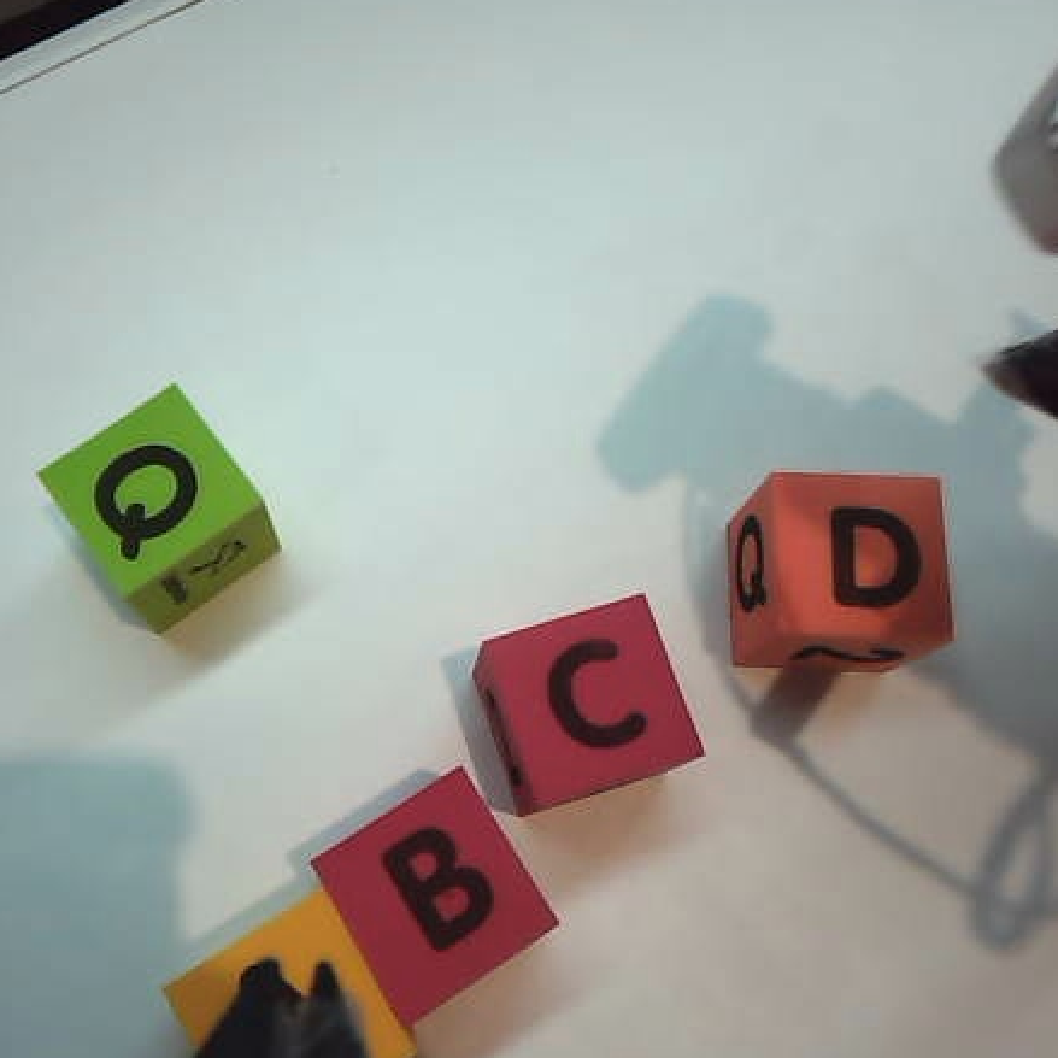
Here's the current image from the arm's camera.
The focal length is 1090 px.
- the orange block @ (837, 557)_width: 2.6 in.
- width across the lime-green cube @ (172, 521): 2.0 in.
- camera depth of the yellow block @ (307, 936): 11.8 in.
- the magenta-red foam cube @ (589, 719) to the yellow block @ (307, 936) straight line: 3.9 in.
